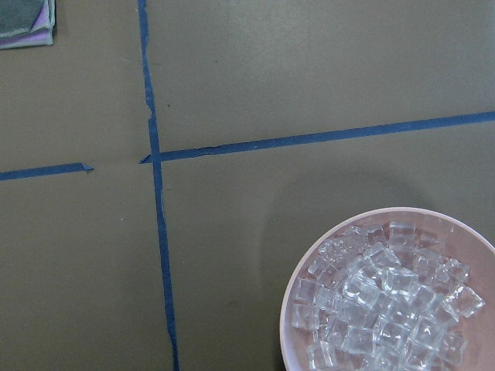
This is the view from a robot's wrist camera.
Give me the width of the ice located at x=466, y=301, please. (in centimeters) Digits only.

2.6

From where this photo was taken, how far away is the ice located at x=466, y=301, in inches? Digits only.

13.1

